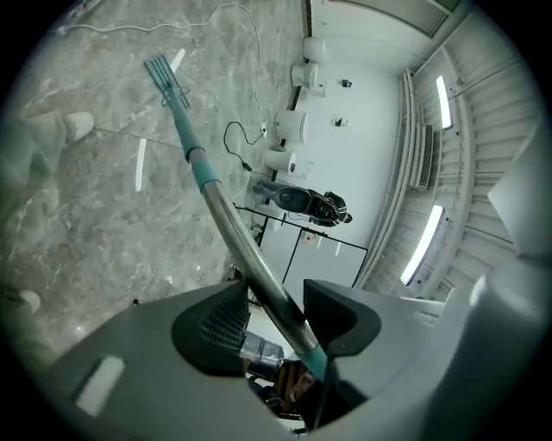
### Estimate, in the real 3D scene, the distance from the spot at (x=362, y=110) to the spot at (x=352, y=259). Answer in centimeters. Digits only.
311.9

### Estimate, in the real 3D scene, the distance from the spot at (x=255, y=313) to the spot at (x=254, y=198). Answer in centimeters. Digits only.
348.9

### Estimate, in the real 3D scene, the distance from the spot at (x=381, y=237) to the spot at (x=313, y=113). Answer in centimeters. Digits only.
299.0

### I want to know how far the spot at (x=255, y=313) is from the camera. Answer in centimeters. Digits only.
340.2

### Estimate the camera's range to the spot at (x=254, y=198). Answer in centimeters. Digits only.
206.7

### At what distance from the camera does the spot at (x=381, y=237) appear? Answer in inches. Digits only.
87.0

